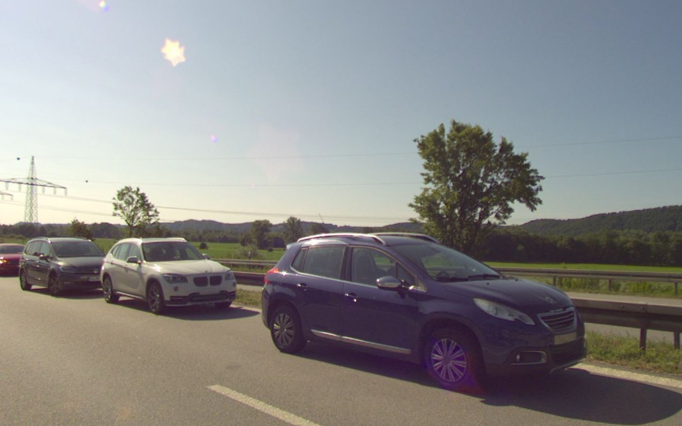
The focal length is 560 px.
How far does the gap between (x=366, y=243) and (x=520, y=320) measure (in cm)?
203

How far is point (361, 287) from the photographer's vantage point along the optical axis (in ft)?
20.8

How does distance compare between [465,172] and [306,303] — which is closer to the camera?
[306,303]

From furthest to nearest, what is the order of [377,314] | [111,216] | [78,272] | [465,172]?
[111,216] > [465,172] > [78,272] > [377,314]

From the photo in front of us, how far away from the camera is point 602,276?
2039 cm

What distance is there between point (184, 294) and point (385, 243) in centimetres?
575

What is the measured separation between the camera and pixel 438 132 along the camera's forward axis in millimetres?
30609

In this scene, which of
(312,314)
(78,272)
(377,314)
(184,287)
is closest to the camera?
(377,314)

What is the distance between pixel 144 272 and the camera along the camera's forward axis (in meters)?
11.5

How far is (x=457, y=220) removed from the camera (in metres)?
29.8

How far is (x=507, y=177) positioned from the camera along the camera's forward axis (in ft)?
99.0

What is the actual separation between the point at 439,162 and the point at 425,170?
1.91 meters

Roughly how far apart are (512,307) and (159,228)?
220 ft

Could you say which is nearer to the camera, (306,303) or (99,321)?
(306,303)

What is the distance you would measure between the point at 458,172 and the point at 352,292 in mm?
28909

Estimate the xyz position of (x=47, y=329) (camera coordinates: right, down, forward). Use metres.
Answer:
(-5.00, 1.93, 9.13)

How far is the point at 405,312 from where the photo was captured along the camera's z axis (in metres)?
5.86

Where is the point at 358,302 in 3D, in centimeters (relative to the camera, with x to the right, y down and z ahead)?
(20, 99, 636)

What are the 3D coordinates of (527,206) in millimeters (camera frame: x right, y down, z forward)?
(9763, -299, 30496)

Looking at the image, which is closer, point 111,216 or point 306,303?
point 306,303

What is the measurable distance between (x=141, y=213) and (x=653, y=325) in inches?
2621

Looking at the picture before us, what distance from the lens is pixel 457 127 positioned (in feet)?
104

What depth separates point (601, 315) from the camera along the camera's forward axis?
283 inches
